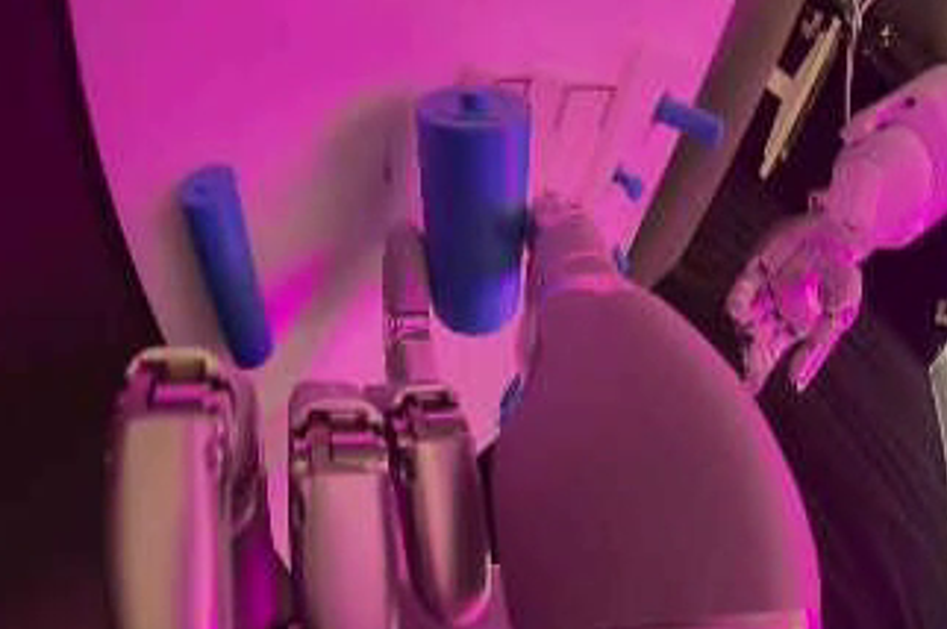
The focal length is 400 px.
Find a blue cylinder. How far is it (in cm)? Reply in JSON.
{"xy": [213, 210], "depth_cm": 7.5}
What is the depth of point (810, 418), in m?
1.182
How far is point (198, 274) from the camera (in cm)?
9.4
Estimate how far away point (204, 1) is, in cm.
6.0
